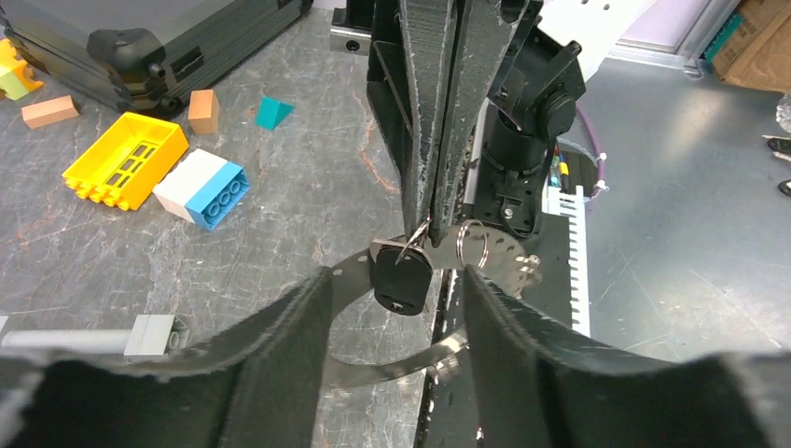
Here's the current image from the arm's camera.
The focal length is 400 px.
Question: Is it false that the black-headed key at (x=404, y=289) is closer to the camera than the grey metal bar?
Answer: no

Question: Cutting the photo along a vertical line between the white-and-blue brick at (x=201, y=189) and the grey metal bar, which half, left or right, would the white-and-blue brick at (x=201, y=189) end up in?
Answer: right

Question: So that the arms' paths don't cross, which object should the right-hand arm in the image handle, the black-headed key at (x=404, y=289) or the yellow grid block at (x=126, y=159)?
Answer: the black-headed key

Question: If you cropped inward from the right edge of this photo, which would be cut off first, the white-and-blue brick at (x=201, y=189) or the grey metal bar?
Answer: the white-and-blue brick

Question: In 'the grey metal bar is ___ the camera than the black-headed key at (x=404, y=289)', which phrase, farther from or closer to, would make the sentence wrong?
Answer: closer to

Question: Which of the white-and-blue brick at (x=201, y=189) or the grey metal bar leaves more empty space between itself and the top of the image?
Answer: the grey metal bar

